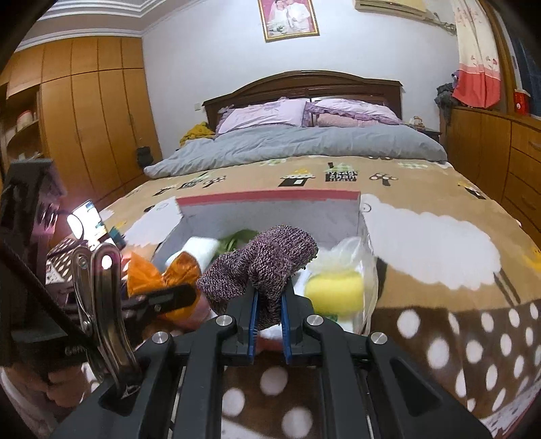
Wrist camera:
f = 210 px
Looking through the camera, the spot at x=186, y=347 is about 6.4 cm away.
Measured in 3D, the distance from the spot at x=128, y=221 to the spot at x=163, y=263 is 43.3 cm.
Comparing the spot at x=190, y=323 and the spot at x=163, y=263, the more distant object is the spot at x=163, y=263.
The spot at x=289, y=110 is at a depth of 136.2 cm.
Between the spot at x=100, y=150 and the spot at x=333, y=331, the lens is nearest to the spot at x=333, y=331.
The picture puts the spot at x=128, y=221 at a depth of 57.5 cm.
